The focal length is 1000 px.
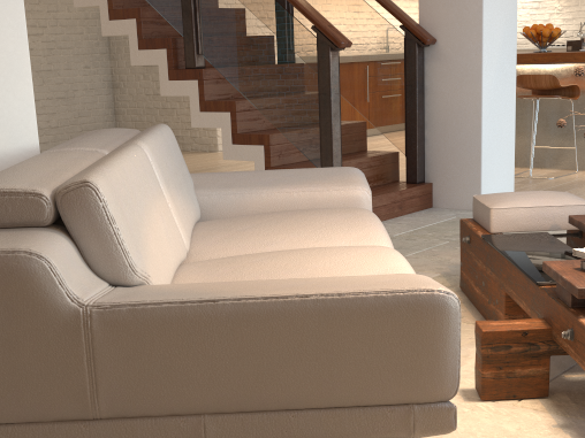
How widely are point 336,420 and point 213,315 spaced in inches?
13.7

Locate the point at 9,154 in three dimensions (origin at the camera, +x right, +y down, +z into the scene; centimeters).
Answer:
(-98, -22, 354)

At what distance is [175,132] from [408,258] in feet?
21.1

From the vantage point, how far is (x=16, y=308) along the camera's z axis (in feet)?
6.73

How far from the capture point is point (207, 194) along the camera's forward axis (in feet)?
13.1

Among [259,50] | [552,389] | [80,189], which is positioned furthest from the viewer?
[259,50]

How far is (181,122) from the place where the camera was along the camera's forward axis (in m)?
10.9

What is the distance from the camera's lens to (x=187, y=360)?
6.81ft

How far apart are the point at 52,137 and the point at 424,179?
5616 mm

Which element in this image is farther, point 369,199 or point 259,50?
point 259,50

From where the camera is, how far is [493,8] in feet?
20.2

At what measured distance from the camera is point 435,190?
21.2 ft

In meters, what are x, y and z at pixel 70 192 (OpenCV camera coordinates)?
(-0.50, -0.06, 2.28)

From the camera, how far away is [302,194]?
399 cm

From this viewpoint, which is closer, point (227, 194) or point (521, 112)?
point (227, 194)

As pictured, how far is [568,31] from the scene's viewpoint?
12961mm

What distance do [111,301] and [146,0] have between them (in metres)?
4.66

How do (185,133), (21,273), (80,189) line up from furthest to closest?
(185,133)
(80,189)
(21,273)

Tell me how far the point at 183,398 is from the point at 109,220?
0.46 meters

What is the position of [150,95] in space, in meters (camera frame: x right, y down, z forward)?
(-1.55, -1.32, 11.17)

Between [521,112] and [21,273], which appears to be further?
[521,112]

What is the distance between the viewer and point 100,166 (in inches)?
98.6

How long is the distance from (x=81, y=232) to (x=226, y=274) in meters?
0.58
